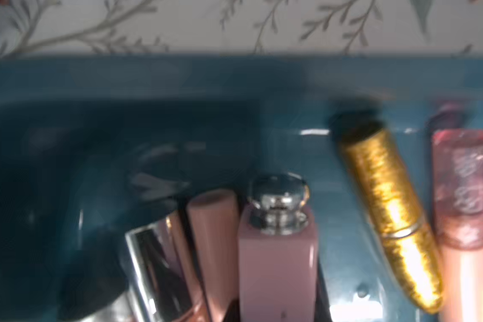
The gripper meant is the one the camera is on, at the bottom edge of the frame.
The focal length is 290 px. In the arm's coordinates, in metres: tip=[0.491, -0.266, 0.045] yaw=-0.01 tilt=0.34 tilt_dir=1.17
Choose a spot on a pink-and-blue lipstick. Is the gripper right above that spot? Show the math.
Pink-and-blue lipstick: pixel (276, 263)
Where the gripper would land: (274, 313)
Gap right in the image: about -0.002 m
Gap up in the image: about 0.028 m
Image right, in the arm's axes = (cos(yaw), sin(yaw)) = (cos(-0.01), sin(-0.01)) = (1.000, -0.010)
Image up, in the arm's axes = (-sin(yaw), cos(yaw)) = (0.010, 1.000)
Move = gap right * image right + gap up * image up = -0.002 * (1.000, -0.010) + 0.028 * (0.010, 1.000) = (-0.002, 0.028) m
Target = tip + move = (0.491, -0.266) + (-0.002, 0.028) = (0.489, -0.238) m
Distance to move = sqrt((-0.002)^2 + 0.028^2) = 0.028 m
Lined up (within 0.02 m)? 0.028 >= 0.02, so no
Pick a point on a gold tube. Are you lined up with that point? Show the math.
Gold tube: pixel (391, 218)
Where the gripper would land: (274, 313)
Gap right in the image: about 0.041 m
Gap up in the image: about 0.027 m
Image right, in the arm's axes = (cos(yaw), sin(yaw)) = (cos(-0.01), sin(-0.01)) = (1.000, -0.010)
Image up, in the arm's axes = (-sin(yaw), cos(yaw)) = (0.010, 1.000)
Move = gap right * image right + gap up * image up = 0.041 * (1.000, -0.010) + 0.027 * (0.010, 1.000) = (0.041, 0.027) m
Target = tip + move = (0.491, -0.266) + (0.041, 0.027) = (0.532, -0.239) m
Distance to move = sqrt(0.041^2 + 0.027^2) = 0.049 m
Lined up (within 0.02 m)? 0.049 >= 0.02, so no
